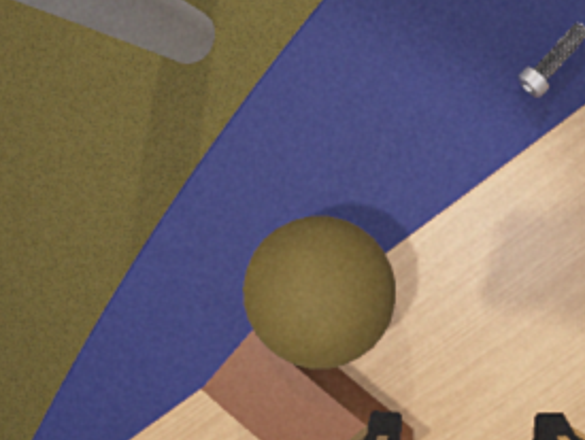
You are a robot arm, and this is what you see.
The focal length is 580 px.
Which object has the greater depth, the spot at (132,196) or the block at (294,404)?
The spot at (132,196)
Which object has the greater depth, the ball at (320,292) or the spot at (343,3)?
The spot at (343,3)
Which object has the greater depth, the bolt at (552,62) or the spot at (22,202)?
The spot at (22,202)
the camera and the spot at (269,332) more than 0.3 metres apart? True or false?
False
